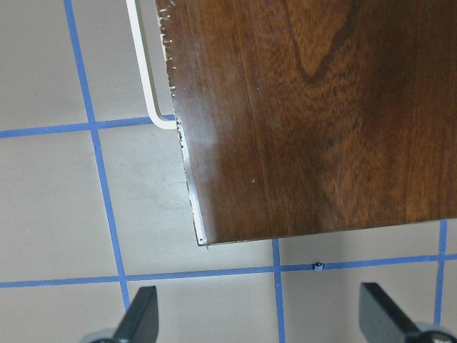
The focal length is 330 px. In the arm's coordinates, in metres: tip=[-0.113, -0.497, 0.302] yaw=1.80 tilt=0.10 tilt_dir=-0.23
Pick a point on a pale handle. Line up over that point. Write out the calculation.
Pale handle: at (143, 71)
Going straight down, the gripper lands at: (252, 220)
Gap right in the picture ≈ -0.096 m
Gap up in the picture ≈ 0.120 m
Picture right, in the arm's axes = (cos(yaw), sin(yaw)) = (cos(1.80), sin(1.80)) = (-0.227, 0.974)
Picture up, in the arm's axes = (-sin(yaw), cos(yaw)) = (-0.974, -0.227)
Move = gap right · picture right + gap up · picture up = -0.096 · (-0.227, 0.974) + 0.120 · (-0.974, -0.227) = (-0.095, -0.121) m
New position = tip + move = (-0.113, -0.497) + (-0.095, -0.121) = (-0.208, -0.618) m
Distance to move = √((-0.095)² + (-0.121)²) = 0.154 m
Lined up to begin with (within 0.02 m)? 0.154 ≥ 0.02, so no
